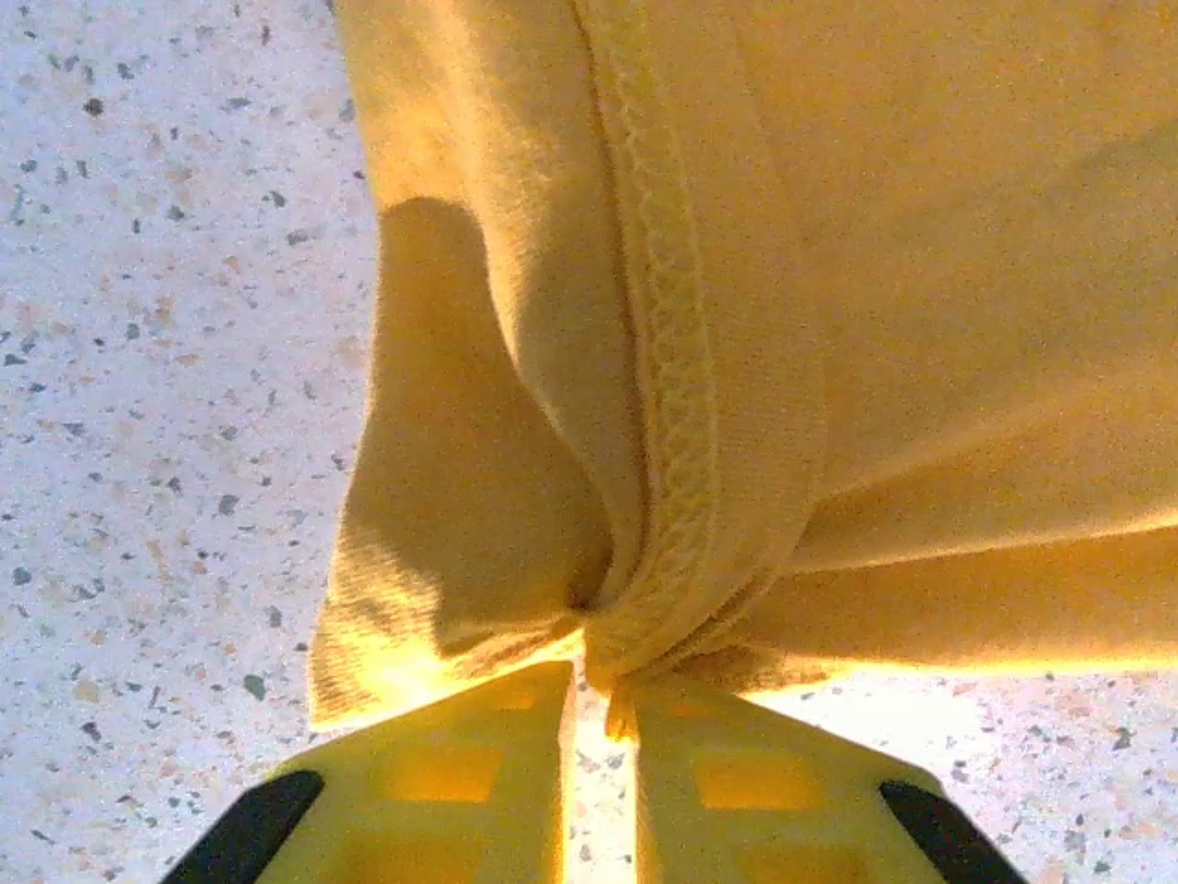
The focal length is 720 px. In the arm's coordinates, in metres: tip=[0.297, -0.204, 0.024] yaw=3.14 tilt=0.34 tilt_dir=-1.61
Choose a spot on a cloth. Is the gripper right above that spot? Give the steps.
Cloth: at (884, 277)
Where the gripper would land: (598, 704)
Error right in the picture ≈ 0.038 m
Error up in the picture ≈ 0.055 m
Picture right, in the arm's axes = (cos(yaw), sin(yaw)) = (cos(3.14), sin(3.14)) = (-1.000, 0.002)
Picture up, in the arm's axes = (-sin(yaw), cos(yaw)) = (-0.002, -1.000)
Move = error right · picture right + error up · picture up = 0.038 · (-1.000, 0.002) + 0.055 · (-0.002, -1.000) = (-0.038, -0.055) m
New position = tip + move = (0.297, -0.204) + (-0.038, -0.055) = (0.259, -0.259) m
Distance to move = √((-0.038)² + (-0.055)²) = 0.067 m
Lined up (within 0.02 m)? 0.067 ≥ 0.02, so no
